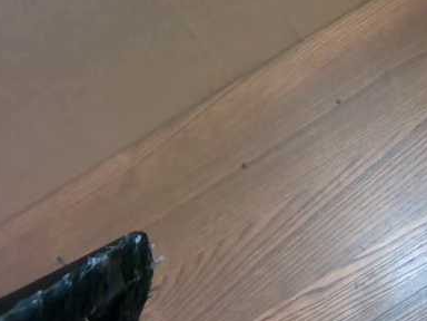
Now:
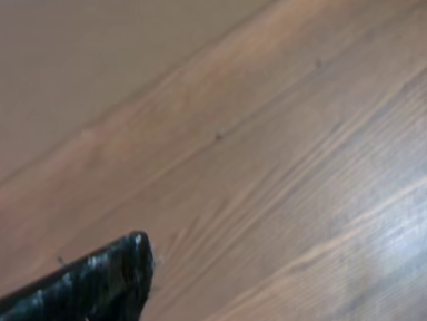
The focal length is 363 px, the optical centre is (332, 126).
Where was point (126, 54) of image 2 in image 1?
[164, 86]
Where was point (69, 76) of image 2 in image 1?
[113, 105]
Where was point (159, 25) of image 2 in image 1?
[196, 61]
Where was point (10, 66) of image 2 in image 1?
[65, 95]
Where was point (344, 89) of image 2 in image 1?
[362, 126]
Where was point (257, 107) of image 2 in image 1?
[281, 139]
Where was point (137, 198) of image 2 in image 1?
[166, 220]
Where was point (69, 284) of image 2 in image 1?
on the gripper
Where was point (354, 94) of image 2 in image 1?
[371, 131]
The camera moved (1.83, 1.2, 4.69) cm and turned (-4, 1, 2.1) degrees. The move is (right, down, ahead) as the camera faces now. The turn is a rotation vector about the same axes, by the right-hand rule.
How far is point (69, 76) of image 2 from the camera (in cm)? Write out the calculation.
Same point in image 1: (113, 105)
Lens distortion: small
Without the rotation = (113, 105) rotated by (4, -1, -2.1) degrees = (102, 87)
Disparity in x = 102 - 69 = 33 px
Pixels from centre = 102 - 332 = -230 px
Depth = (focal length · move right - pixels from centre · move ahead) / disparity = (363 · 1.83 - (-230) · 4.69) / 33 = (664.29 - (-1078.7)) / 33 = 1742.99 / 33 = 52.8 cm
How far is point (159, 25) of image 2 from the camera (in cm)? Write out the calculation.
Same point in image 1: (196, 61)
Lens distortion: small
Without the rotation = (196, 61) rotated by (4, -1, -2.1) degrees = (184, 39)
Disparity in x = 184 - 159 = 25 px
Pixels from centre = 184 - 332 = -148 px
Depth = (focal length · move right - pixels from centre · move ahead) / disparity = (363 · 1.83 - (-148) · 4.69) / 25 = (664.29 - (-694.12)) / 25 = 1358.41 / 25 = 54.3 cm
